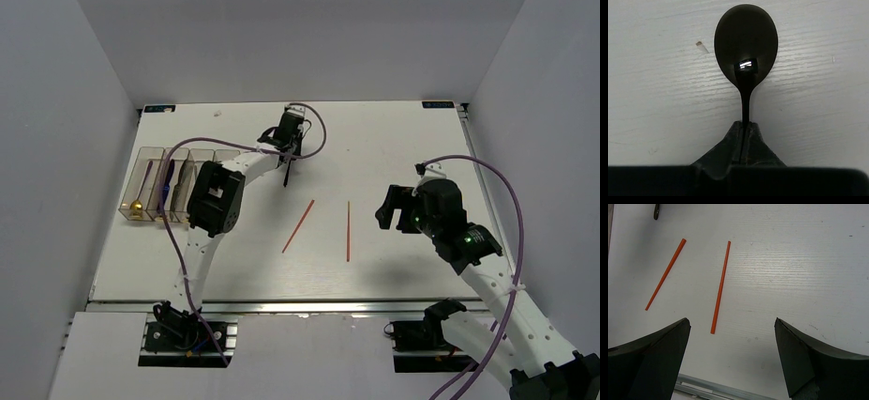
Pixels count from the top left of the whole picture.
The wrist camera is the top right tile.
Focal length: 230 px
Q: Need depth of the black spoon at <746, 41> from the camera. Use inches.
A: 5.3 in
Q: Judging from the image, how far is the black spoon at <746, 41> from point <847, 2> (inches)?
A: 2.8 in
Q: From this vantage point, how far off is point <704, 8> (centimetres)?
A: 15.1 cm
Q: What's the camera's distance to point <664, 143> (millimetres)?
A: 155 mm
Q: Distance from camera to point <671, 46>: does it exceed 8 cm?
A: yep
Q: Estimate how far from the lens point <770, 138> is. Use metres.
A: 0.150 m
